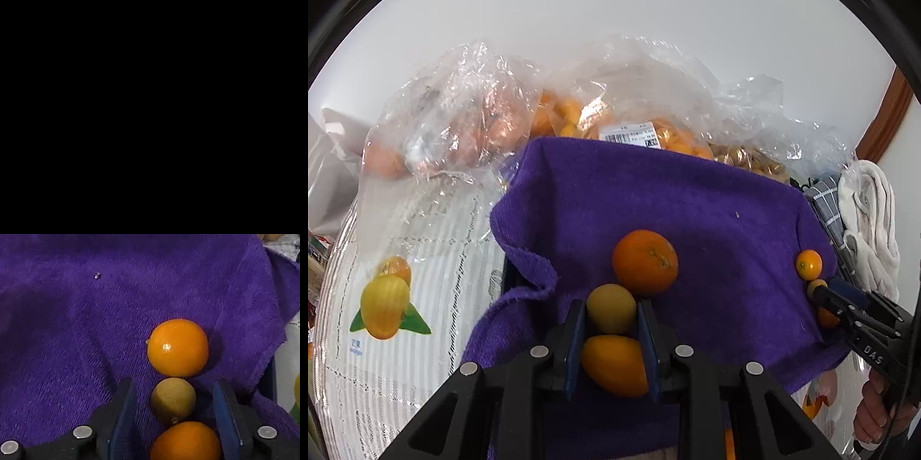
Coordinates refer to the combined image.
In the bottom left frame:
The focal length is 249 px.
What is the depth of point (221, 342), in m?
0.151
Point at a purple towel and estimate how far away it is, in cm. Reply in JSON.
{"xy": [73, 305], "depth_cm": 18.1}
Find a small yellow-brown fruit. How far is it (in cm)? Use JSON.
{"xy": [173, 399], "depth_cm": 11.7}
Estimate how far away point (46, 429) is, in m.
0.125
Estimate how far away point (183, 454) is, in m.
0.095
